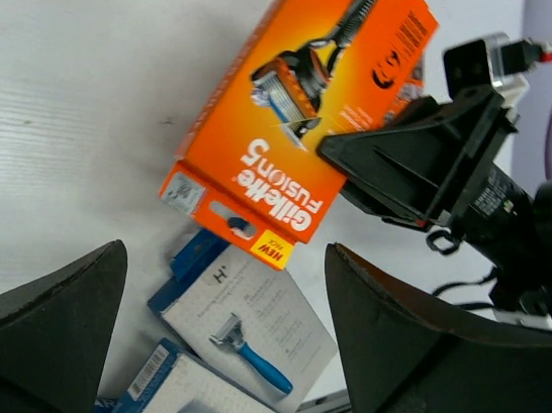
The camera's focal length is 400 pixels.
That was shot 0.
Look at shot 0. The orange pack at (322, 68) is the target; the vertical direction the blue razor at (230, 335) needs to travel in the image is up.
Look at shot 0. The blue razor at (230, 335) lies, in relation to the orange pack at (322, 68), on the left side of it in the image.
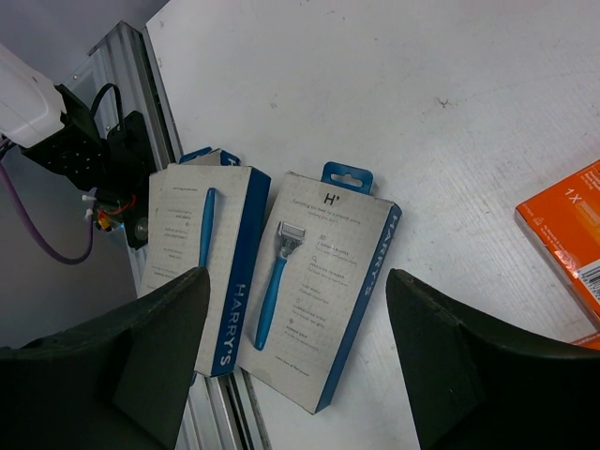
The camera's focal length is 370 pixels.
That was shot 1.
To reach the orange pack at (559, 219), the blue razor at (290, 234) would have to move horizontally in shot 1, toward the right.
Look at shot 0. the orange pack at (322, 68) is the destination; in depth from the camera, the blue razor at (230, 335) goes closer
